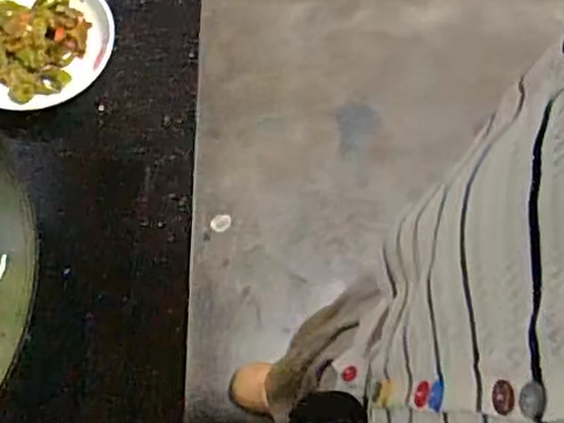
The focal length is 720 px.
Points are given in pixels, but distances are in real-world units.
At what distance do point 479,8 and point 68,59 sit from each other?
131.6 cm

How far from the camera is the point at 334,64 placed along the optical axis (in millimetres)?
1731

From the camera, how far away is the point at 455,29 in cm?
177.8

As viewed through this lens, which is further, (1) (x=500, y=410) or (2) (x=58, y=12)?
(2) (x=58, y=12)

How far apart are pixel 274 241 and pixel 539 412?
126.9 centimetres

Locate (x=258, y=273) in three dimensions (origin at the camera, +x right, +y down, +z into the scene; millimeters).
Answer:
(-55, 124, 1514)

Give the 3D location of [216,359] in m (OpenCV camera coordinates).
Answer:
(-0.135, 0.284, 1.427)

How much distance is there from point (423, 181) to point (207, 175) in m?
0.473

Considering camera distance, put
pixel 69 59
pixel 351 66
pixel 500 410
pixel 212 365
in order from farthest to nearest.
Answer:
1. pixel 351 66
2. pixel 212 365
3. pixel 69 59
4. pixel 500 410

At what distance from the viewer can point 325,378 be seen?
565 millimetres

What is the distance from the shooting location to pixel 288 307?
4.919ft

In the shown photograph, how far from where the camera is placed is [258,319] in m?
1.478

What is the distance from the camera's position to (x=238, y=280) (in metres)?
1.500

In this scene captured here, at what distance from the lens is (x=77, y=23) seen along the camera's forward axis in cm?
74.0

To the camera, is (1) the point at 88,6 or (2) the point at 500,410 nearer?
(2) the point at 500,410

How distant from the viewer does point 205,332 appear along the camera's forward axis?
1.445 metres

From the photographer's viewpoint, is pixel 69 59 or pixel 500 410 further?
pixel 69 59

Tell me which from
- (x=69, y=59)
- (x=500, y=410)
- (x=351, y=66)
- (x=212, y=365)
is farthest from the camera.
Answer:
(x=351, y=66)

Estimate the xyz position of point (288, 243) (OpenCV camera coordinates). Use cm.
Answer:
(0.6, 6.3, 154.3)

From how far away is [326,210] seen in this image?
157.6cm

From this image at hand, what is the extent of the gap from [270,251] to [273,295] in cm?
9.1

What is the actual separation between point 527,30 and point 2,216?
151.1 cm

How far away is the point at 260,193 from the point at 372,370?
113.5 cm
